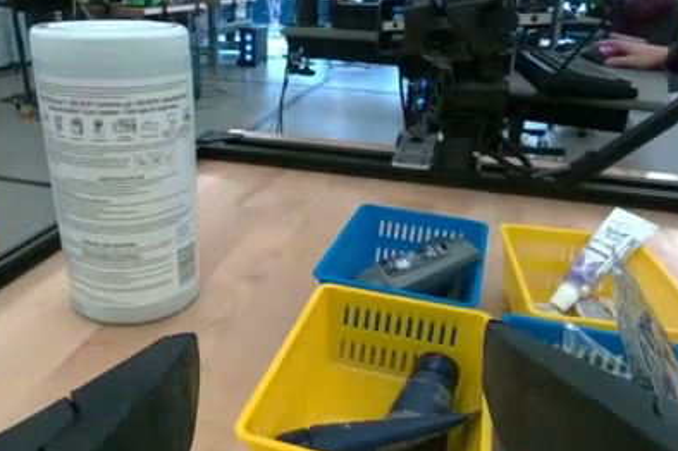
Input: sideways offset the yellow tray at (363,333) vs gripper
(in centimeters)
Output: right by 4.1cm
Input: How far do I need to slide sideways to line up with the blue tray at (388,231) in centimeters?
Output: right by 8.0cm
Input: Given the gripper's current pointing direction, how far ahead of the fingertips is the yellow tray at (363,333) in centimeters?
Output: about 23.6cm
